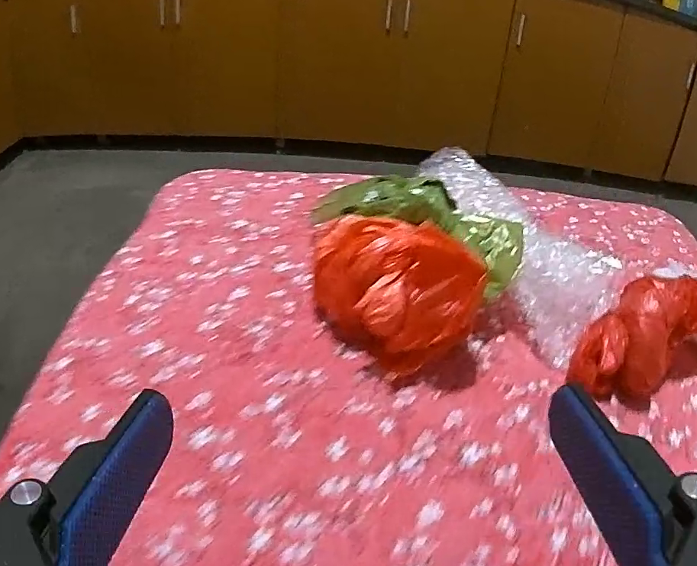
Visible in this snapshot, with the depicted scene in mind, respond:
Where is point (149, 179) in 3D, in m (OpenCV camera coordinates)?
(-0.687, -0.348, 1.491)

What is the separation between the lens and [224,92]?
1514 mm

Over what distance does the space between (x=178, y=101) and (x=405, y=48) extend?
2.703ft

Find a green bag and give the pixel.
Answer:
(441, 213)

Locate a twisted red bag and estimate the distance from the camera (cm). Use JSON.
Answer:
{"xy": [647, 335], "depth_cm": 22.9}

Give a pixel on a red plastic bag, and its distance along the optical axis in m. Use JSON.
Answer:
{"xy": [403, 289], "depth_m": 0.240}

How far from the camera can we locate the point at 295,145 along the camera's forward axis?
1707 mm

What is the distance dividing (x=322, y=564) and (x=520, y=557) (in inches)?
3.48

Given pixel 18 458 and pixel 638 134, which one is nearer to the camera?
pixel 18 458

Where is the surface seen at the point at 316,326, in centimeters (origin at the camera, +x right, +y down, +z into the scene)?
(-2.0, 2.6, 28.9)

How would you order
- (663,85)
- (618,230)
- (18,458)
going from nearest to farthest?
(18,458) → (618,230) → (663,85)

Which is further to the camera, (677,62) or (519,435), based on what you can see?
(677,62)

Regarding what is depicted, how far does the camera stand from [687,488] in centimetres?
6.1

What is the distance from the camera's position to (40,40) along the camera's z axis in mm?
1354

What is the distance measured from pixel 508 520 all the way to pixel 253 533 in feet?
0.38

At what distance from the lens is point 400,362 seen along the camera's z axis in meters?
0.26

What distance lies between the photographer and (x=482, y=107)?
4.980ft

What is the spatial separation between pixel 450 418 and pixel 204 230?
0.24 m

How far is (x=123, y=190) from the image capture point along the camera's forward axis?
4.689 feet

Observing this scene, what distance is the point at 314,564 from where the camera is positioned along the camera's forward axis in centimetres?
17.3
